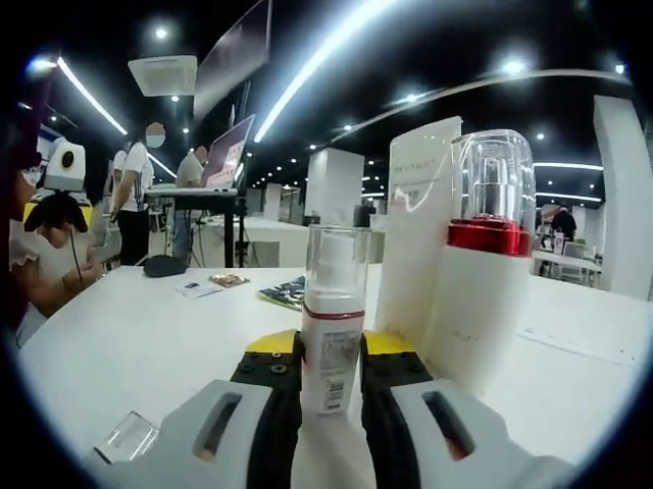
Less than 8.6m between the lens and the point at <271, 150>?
Yes
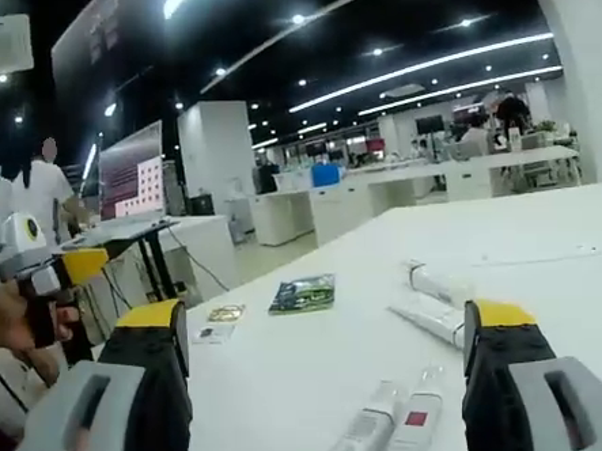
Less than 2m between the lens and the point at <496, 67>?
No
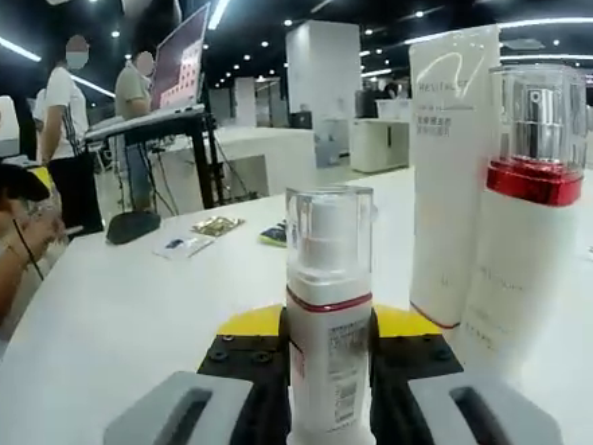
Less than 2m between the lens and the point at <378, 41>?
No
